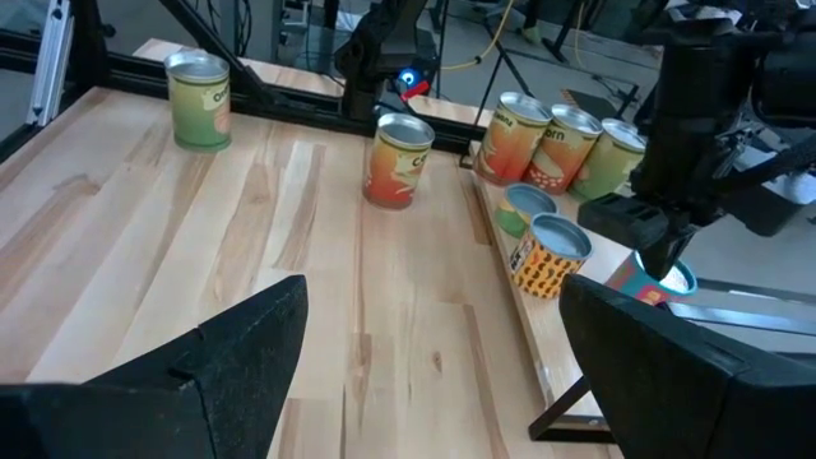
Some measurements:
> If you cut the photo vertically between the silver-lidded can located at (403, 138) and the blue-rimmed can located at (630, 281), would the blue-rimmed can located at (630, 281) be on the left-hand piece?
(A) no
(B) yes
(A)
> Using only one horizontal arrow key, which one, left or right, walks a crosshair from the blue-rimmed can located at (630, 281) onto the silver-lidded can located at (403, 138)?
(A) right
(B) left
(B)
